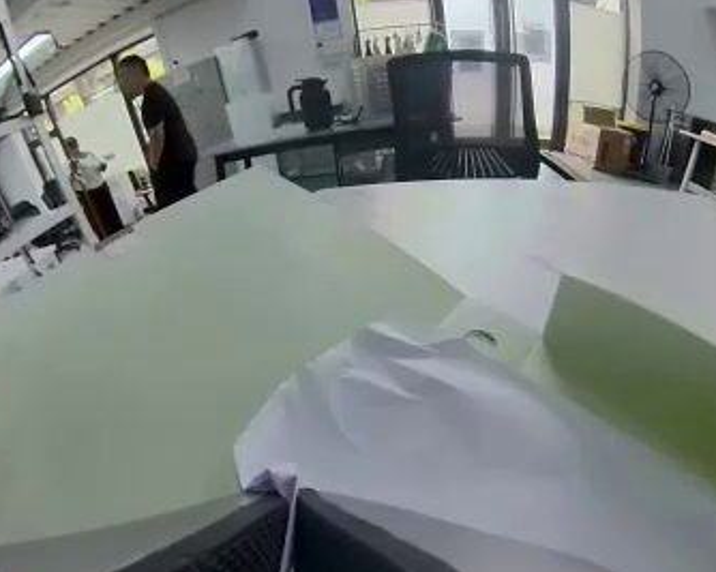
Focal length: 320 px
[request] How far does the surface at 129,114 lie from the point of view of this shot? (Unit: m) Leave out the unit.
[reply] 4.11
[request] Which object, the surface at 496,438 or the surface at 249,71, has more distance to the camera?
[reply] surface at 249,71
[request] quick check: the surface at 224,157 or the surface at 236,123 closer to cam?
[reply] surface at 224,157
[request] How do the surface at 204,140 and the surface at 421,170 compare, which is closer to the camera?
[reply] surface at 421,170
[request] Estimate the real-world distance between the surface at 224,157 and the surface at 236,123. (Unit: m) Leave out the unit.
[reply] 2.98
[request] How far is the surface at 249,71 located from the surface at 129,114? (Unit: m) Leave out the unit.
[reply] 2.25
